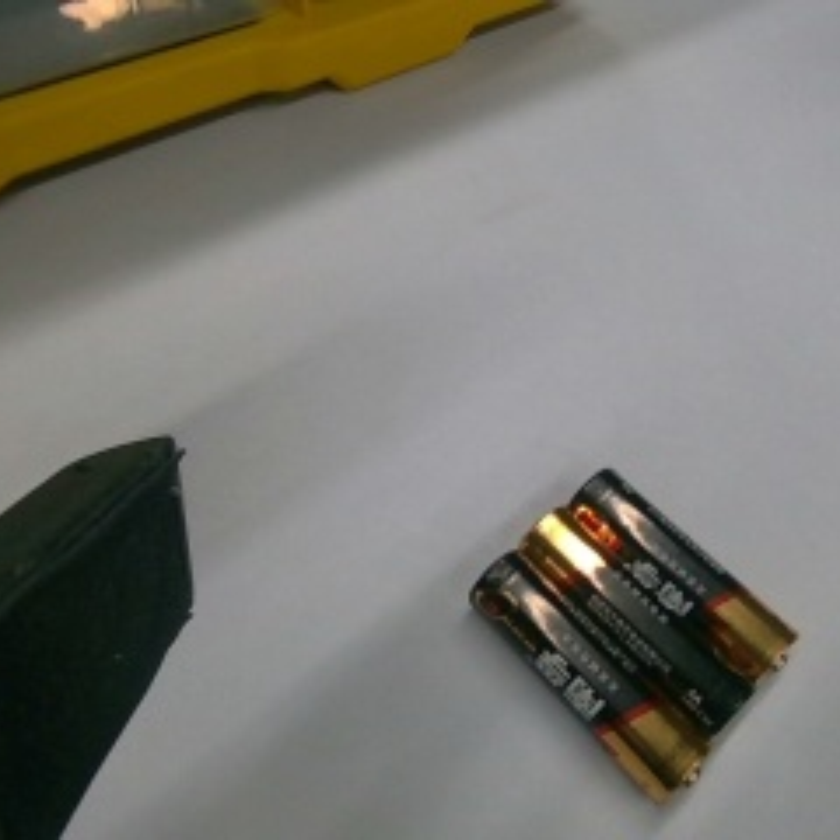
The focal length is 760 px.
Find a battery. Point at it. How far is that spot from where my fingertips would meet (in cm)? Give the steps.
Where the fingertips would meet: pixel (527, 470), depth ≈ 11.4 cm
Battery: pixel (656, 747), depth ≈ 13.0 cm
Ahead = object depth − fingertip depth = 13.0 − 11.4 = 1.6 cm
Right of the fingertips ≈ 2.4 cm
Down from the fingertips ≈ 4.9 cm
Straight-line distance = √(ahead² + right² + down²) = √(1.6² + 2.4² + 4.9²) = 5.7 cm
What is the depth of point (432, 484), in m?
0.17
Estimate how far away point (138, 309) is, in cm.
19.1
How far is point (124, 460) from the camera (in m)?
0.09
